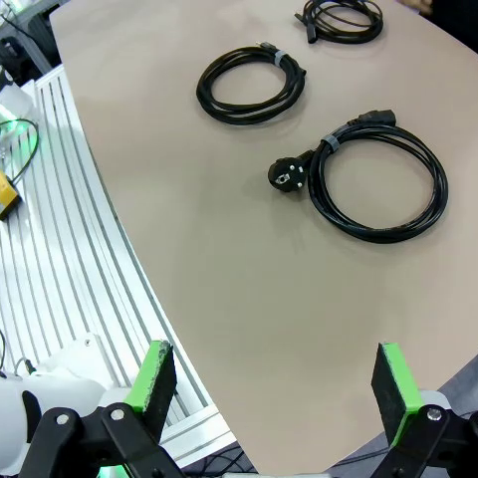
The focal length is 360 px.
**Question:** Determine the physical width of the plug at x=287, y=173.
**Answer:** My estimate is 0.042 m.

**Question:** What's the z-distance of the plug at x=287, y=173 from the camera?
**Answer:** 0.375 m.

